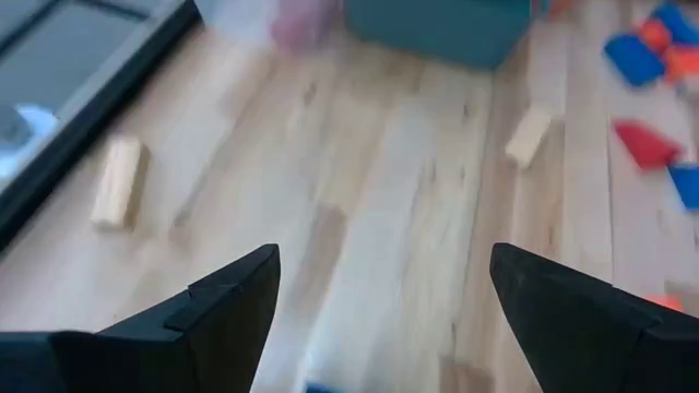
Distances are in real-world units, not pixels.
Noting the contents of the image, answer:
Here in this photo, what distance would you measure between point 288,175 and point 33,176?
0.193 meters

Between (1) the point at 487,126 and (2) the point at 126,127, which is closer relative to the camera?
(2) the point at 126,127

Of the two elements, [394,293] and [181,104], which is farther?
[181,104]

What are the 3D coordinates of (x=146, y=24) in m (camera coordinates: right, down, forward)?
(-0.204, -0.174, 0.346)

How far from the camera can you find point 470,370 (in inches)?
9.73

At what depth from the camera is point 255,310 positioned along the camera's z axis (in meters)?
0.086

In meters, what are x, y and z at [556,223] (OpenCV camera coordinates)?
(0.179, 0.020, 0.309)

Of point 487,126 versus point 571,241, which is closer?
point 571,241

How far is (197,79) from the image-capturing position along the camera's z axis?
13.60 inches

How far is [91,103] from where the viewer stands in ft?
0.989

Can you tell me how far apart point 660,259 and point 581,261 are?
74mm

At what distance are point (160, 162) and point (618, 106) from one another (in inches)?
18.48

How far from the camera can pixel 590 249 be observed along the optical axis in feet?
0.984

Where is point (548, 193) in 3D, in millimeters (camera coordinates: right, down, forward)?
(180, -6, 323)

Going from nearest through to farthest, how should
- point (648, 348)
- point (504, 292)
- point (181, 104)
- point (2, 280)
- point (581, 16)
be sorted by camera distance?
1. point (648, 348)
2. point (504, 292)
3. point (2, 280)
4. point (181, 104)
5. point (581, 16)

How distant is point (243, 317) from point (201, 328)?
0.018 m

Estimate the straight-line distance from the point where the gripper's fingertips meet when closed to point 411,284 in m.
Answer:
0.172

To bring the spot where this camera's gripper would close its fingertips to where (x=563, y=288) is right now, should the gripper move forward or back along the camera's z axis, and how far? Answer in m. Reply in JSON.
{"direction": "back", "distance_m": 0.034}

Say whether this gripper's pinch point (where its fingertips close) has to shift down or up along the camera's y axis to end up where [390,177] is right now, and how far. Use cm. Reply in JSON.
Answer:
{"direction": "up", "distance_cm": 3.9}

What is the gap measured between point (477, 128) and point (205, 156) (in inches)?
10.14

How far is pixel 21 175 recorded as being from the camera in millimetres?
266

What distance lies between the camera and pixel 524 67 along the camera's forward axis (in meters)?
0.399

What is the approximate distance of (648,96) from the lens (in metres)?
0.397

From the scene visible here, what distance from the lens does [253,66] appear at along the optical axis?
0.361m

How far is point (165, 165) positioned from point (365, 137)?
0.579 ft

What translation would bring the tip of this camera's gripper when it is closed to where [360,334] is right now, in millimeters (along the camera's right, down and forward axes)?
(-4, 77, 142)

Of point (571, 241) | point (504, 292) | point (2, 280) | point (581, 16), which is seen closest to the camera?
point (504, 292)
